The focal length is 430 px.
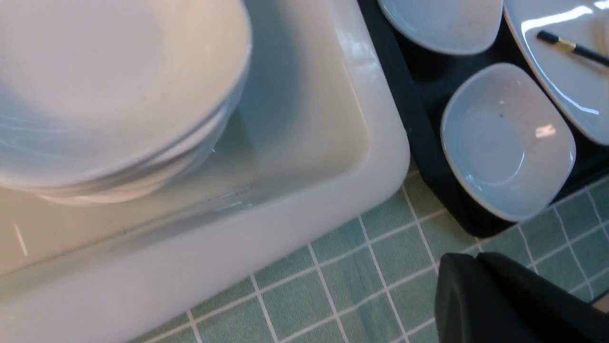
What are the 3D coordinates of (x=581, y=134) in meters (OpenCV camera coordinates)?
(0.267, -0.041, 0.418)

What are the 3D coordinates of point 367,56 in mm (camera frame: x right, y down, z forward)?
(28, -56, 200)

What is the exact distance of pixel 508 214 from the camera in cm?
34.3

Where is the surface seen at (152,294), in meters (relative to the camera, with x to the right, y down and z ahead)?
(-0.055, 0.042, 0.154)

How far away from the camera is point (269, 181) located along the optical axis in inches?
12.26

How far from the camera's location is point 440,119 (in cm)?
38.1

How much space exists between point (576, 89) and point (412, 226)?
9.25 inches

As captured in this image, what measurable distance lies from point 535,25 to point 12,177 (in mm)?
464

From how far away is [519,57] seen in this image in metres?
0.415

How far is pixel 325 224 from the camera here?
0.595ft

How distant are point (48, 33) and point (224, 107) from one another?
0.241 ft

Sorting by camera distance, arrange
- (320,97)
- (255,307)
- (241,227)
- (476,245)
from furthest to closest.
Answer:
(476,245), (255,307), (320,97), (241,227)

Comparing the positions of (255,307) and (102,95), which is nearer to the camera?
(102,95)

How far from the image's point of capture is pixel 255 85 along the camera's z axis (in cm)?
28.4

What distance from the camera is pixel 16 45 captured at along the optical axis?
0.165m

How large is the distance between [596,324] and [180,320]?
0.846ft

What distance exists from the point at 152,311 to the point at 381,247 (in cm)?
22.3

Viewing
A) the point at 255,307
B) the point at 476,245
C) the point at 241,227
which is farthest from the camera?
the point at 476,245

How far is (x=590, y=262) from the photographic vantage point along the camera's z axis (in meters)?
0.408

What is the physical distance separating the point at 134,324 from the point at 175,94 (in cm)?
8.9

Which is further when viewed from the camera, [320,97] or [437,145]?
[437,145]

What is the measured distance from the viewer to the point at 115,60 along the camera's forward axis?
175 mm

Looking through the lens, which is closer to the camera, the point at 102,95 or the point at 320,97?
the point at 102,95
